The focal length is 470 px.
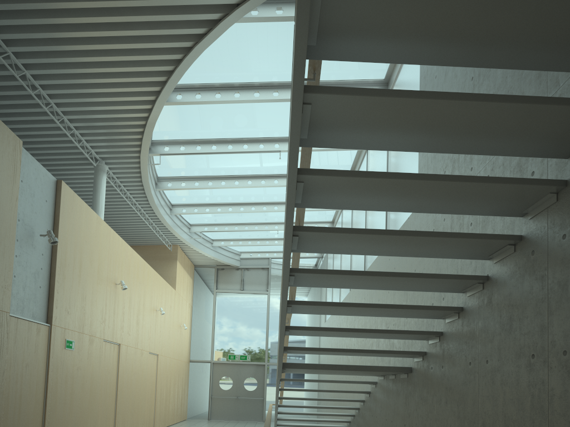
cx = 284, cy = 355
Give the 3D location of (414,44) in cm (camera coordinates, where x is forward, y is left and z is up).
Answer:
(203, -56, 133)

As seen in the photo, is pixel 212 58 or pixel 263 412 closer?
pixel 212 58

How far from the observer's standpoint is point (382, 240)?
321cm

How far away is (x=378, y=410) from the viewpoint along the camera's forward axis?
7196 mm

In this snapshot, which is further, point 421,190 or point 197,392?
point 197,392

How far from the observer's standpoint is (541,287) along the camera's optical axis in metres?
2.86

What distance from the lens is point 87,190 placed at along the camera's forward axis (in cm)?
1007

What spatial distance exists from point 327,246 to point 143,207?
9029mm

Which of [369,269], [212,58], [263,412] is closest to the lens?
[212,58]

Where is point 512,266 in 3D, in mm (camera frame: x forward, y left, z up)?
(3220, -1552, 606)

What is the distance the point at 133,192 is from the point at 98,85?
149 inches

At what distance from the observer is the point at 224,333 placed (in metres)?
17.3

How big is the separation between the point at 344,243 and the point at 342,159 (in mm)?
7555

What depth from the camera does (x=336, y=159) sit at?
1000cm

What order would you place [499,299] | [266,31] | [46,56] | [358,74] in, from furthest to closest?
1. [358,74]
2. [266,31]
3. [46,56]
4. [499,299]

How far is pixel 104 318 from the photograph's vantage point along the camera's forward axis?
852cm

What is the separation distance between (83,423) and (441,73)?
6969mm

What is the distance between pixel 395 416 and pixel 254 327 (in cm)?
1165

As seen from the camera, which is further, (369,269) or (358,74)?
(369,269)

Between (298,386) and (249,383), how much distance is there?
1814 millimetres

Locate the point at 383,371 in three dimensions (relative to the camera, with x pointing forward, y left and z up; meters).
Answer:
(5.50, -1.14, -0.20)

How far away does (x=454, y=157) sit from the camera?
4.39 m

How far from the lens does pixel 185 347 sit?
639 inches
